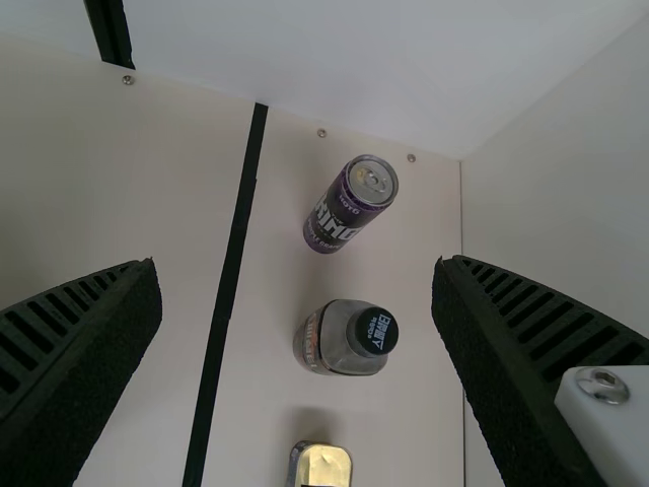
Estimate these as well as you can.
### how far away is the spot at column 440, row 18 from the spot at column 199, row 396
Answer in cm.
46.0 centimetres.

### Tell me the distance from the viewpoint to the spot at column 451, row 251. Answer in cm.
56.6 centimetres.

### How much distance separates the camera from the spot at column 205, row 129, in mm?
509 millimetres.

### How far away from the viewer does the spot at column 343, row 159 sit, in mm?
558 millimetres.

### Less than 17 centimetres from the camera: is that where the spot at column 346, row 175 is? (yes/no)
No.

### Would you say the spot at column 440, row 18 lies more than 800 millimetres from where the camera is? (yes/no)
No.

